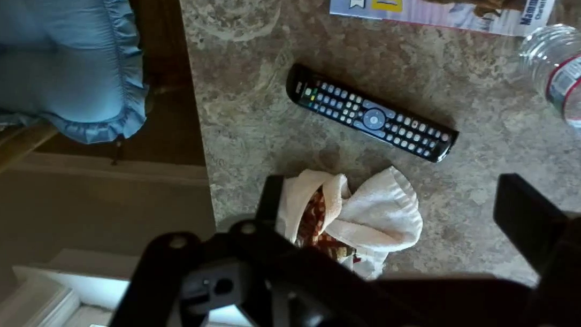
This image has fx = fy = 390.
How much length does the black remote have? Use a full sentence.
From one end to the other, the black remote is roughly 205 mm.
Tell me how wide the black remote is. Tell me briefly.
In reality, the black remote is 41 mm wide.
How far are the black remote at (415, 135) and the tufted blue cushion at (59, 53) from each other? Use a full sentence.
The segment joining the black remote at (415, 135) and the tufted blue cushion at (59, 53) has a length of 573 mm.
